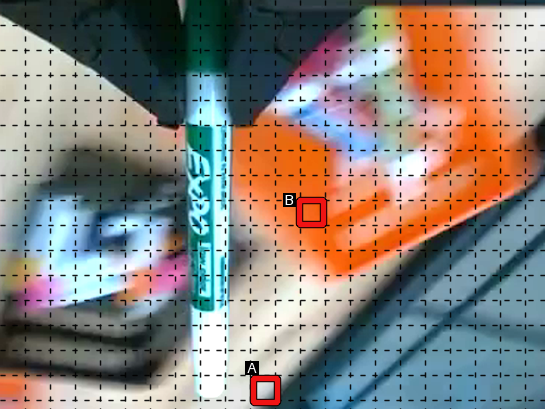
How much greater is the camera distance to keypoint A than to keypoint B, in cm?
approximately 18.9 cm
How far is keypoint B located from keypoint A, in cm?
approximately 25.7 cm
